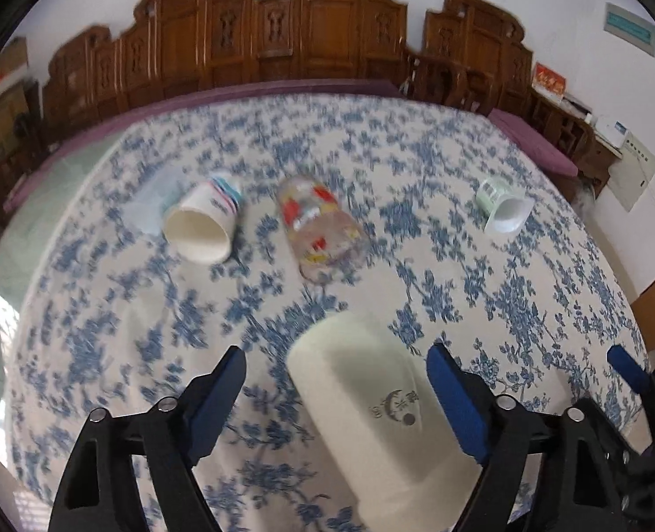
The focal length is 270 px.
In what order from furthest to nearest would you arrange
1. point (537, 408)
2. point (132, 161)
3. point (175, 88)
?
point (175, 88) → point (132, 161) → point (537, 408)

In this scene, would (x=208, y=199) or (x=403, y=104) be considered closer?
(x=208, y=199)

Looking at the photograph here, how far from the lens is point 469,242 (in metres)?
0.294

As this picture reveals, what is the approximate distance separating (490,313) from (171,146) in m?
0.566

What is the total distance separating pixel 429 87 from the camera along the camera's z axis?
0.777 meters

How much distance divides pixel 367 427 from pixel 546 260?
0.343 m

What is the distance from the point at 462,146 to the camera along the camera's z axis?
45.9 centimetres

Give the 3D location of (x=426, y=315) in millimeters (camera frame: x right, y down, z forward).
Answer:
(90, 44, 233)

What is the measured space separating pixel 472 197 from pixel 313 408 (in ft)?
1.171

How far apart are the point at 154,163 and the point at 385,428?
0.503 m

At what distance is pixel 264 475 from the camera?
0.486ft

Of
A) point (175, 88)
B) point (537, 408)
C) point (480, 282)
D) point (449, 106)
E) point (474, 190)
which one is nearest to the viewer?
point (537, 408)

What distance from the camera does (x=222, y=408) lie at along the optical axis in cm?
8.4

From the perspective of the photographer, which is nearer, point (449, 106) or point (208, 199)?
point (208, 199)

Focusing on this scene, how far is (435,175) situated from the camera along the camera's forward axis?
1.233 feet

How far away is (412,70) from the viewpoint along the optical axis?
889 millimetres

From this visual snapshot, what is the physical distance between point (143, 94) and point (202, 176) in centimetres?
117.1

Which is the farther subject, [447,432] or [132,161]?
[132,161]

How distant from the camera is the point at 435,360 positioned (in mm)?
102

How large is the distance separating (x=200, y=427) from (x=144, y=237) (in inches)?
11.54

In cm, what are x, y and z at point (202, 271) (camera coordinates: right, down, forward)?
(-12.5, 0.5, 25.2)

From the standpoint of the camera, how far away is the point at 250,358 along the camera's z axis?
0.667 feet

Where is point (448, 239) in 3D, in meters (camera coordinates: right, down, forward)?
(0.141, -0.032, 0.294)
